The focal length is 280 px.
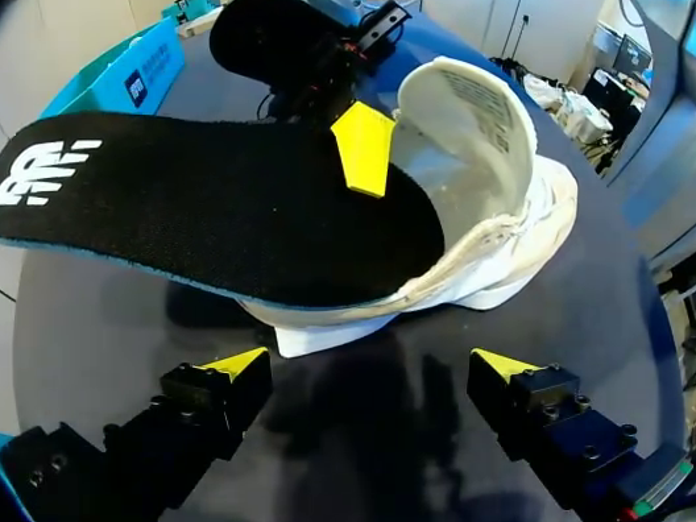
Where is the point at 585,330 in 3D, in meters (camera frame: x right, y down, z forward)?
(0.214, 0.068, 0.179)

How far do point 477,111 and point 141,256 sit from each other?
14.2cm

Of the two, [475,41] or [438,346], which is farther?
[475,41]

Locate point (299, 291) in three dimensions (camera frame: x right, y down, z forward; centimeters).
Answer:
(-1.5, 1.0, 8.8)

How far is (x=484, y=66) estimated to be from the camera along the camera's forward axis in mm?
385

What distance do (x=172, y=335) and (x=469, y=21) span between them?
8.016ft

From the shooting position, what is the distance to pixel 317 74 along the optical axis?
0.143 metres

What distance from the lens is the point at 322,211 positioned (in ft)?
0.337

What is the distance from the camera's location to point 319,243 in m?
0.098

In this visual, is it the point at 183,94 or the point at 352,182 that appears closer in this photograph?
the point at 352,182

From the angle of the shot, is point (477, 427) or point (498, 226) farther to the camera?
point (477, 427)

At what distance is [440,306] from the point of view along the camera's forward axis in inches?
7.90

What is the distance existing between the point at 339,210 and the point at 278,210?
0.085ft

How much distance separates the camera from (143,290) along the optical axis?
8.39 inches

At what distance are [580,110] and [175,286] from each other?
7.551ft

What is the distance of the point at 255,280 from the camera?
0.261 ft

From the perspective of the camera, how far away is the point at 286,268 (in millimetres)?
88
